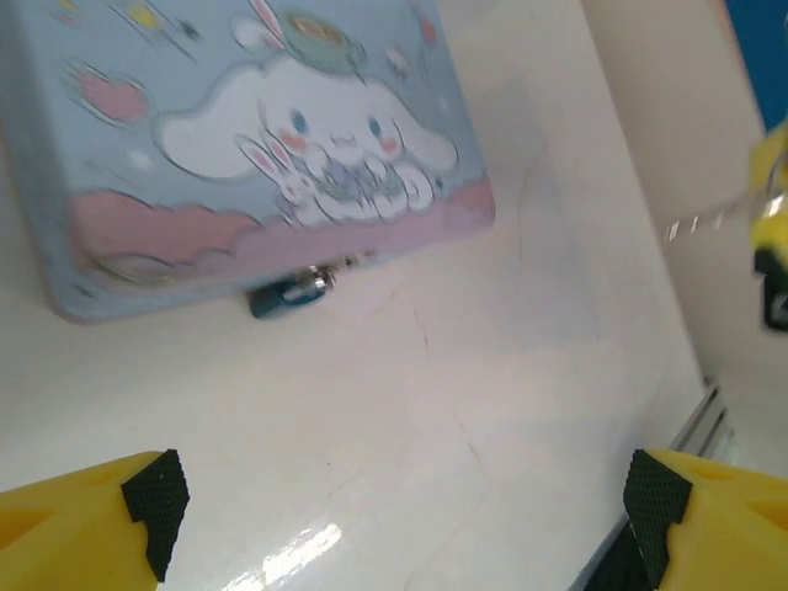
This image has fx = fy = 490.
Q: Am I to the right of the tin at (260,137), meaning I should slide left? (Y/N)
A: Y
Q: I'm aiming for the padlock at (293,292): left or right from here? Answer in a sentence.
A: To line up with the padlock at (293,292), the gripper must shift left.
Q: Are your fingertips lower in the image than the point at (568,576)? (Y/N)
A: N.
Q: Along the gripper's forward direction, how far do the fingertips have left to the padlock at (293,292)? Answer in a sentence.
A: The axial distance from the jaws to the padlock at (293,292) is 105 millimetres.
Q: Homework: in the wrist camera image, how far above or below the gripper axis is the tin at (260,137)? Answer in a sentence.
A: In the gripper frame, the vertical correction needed to align with the tin at (260,137) is 49 millimetres up.
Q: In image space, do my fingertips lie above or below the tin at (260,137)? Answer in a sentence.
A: The fingertips appear below the tin at (260,137) in the picture.
